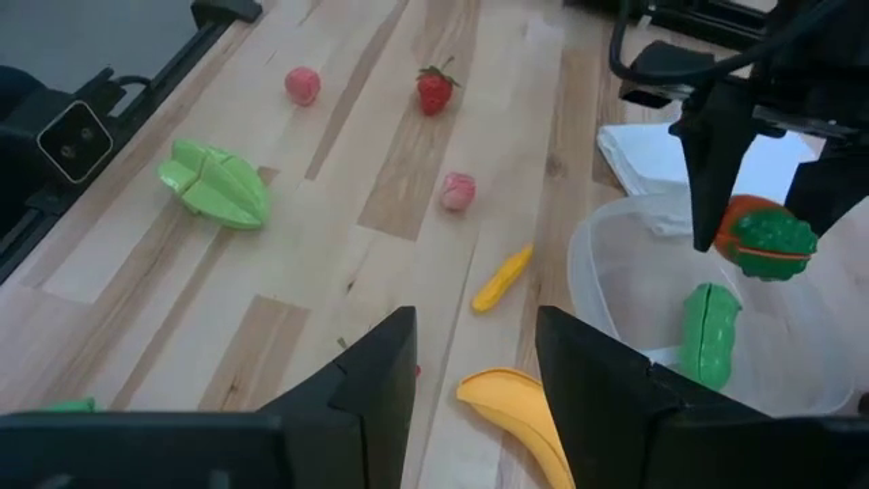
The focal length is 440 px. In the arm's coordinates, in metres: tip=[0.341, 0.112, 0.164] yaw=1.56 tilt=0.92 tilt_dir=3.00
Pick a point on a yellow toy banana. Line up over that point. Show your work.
Yellow toy banana: pixel (503, 393)
Where the gripper would land: (400, 435)
Offset right in the image ≈ 0.056 m
Offset up in the image ≈ 0.021 m
Image right, in the arm's axes = (cos(yaw), sin(yaw)) = (cos(1.56), sin(1.56)) = (0.011, 1.000)
Image up, in the arm's axes = (-sin(yaw), cos(yaw)) = (-1.000, 0.011)
Move = offset right * image right + offset up * image up = 0.056 * (0.011, 1.000) + 0.021 * (-1.000, 0.011) = (-0.020, 0.056) m
New position = tip + move = (0.341, 0.112) + (-0.020, 0.056) = (0.321, 0.168) m
Length of the move = sqrt((-0.020)^2 + 0.056^2) = 0.059 m
Lined up to begin with (within 0.02 m)? 0.059 >= 0.02, so no
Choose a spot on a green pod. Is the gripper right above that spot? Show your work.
Green pod: pixel (713, 307)
Where the gripper would land: (400, 435)
Offset right in the image ≈ 0.213 m
Offset up in the image ≈ 0.085 m
Image right, in the arm's axes = (cos(yaw), sin(yaw)) = (cos(1.56), sin(1.56)) = (0.011, 1.000)
Image up, in the arm's axes = (-sin(yaw), cos(yaw)) = (-1.000, 0.011)
Move = offset right * image right + offset up * image up = 0.213 * (0.011, 1.000) + 0.085 * (-1.000, 0.011) = (-0.083, 0.214) m
New position = tip + move = (0.341, 0.112) + (-0.083, 0.214) = (0.258, 0.326) m
Length of the move = sqrt((-0.083)^2 + 0.214^2) = 0.230 m
Lined up (within 0.02 m)? 0.230 >= 0.02, so no
